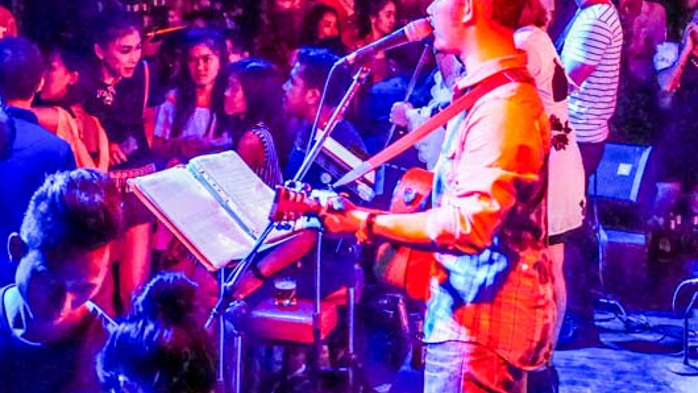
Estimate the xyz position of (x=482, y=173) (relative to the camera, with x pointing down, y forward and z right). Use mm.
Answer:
(-63, 3241, 357)

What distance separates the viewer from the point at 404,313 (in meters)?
6.33

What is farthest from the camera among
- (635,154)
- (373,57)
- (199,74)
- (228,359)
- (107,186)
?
(635,154)

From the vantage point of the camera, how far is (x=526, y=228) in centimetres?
338

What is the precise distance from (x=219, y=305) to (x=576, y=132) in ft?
9.80

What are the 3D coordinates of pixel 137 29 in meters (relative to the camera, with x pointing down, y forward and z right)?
(-0.85, 5.97, -1.07)

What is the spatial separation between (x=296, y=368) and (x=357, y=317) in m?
1.11

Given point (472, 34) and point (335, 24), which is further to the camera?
point (335, 24)

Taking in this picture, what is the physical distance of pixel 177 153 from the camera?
19.7ft

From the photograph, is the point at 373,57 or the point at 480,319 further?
the point at 373,57

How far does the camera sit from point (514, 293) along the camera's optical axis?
3.37 meters

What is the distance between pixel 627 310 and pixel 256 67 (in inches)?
118

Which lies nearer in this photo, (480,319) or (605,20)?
(480,319)

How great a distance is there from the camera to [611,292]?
26.3ft

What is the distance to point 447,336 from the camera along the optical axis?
3.38 m

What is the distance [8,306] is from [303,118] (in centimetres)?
385

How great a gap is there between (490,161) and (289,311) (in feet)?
6.21

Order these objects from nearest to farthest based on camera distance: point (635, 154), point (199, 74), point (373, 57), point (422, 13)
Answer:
1. point (373, 57)
2. point (199, 74)
3. point (635, 154)
4. point (422, 13)

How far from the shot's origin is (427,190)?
12.1 ft

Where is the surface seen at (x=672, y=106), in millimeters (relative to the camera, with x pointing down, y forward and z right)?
(-724, 9692, 2564)

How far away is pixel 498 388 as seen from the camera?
3.38 meters

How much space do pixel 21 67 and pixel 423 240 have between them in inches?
80.6

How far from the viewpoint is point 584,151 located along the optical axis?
264 inches
